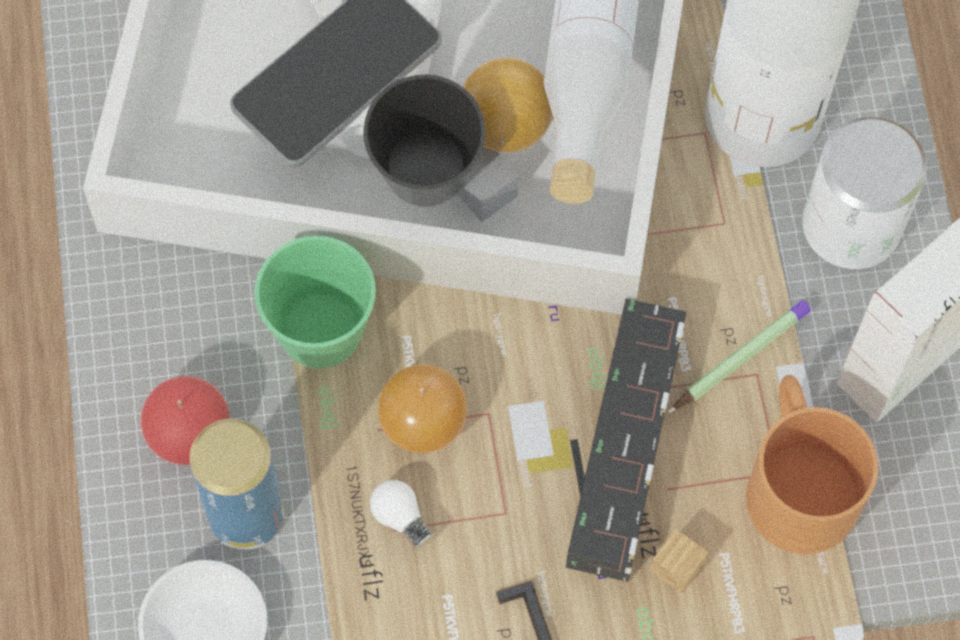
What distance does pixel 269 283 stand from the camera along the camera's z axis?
170.2 cm

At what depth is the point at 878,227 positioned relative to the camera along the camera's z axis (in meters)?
1.701

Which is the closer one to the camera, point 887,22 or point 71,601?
point 887,22

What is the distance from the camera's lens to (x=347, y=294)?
1742 mm

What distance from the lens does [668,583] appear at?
5.515ft

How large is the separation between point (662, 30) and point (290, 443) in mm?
405

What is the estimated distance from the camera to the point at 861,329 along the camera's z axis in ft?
5.376

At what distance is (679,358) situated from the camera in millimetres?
1745

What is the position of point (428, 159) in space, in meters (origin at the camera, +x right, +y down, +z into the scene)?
(-0.037, -0.117, 1.747)

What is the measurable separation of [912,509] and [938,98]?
2.977ft

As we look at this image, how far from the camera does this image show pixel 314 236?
1696 millimetres

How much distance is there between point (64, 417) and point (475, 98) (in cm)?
81.4

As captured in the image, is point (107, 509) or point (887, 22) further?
point (887, 22)

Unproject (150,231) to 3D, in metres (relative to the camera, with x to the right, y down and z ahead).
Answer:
(-0.241, -0.065, 1.761)

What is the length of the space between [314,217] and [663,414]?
0.928 ft

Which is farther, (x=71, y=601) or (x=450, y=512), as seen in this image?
(x=71, y=601)

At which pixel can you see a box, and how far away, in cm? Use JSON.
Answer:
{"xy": [626, 440], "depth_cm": 168.1}

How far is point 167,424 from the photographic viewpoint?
166.7 cm

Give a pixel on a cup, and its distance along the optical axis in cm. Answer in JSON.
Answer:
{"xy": [424, 137], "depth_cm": 175.2}
